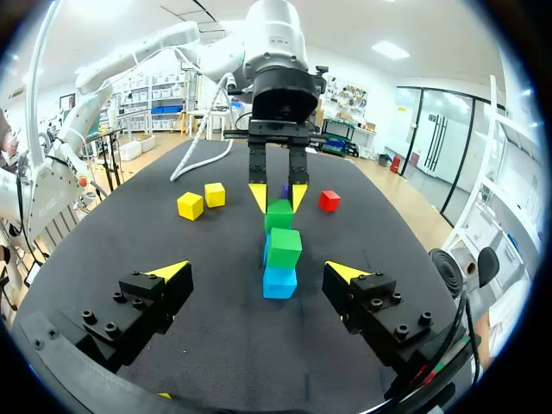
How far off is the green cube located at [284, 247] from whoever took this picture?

6.6 inches

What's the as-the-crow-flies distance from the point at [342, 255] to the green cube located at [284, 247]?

5.1 inches

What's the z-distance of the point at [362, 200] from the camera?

15.9 inches

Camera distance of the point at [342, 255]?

9.6 inches

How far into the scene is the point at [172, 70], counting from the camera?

126.8 inches

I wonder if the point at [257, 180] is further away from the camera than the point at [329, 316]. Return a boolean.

True

